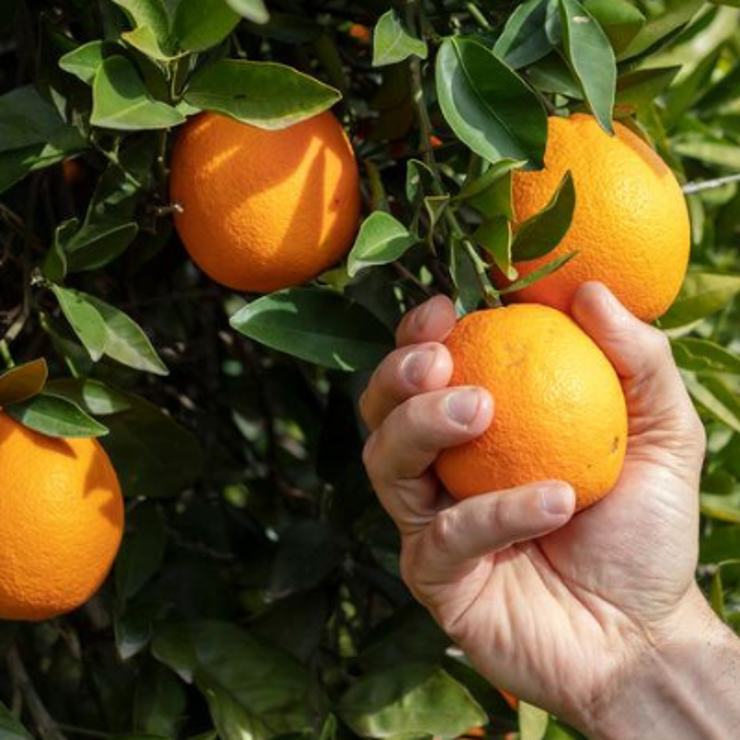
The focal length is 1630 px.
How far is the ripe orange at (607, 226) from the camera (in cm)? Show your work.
Opposite edges: (566, 117), (566, 311)
Actual size ≈ 9.6 cm
Size in pixels = 311 - 117 = 194 px
Depth = focal length × actual size / size in pixels = 1630 × 9.6 / 194 = 80.7 cm
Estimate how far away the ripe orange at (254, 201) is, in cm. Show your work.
Opposite edges: (171, 201), (362, 201)
Actual size ≈ 9.1 cm
Size in pixels = 362 - 171 = 191 px
Depth = focal length × actual size / size in pixels = 1630 × 9.1 / 191 = 77.7 cm
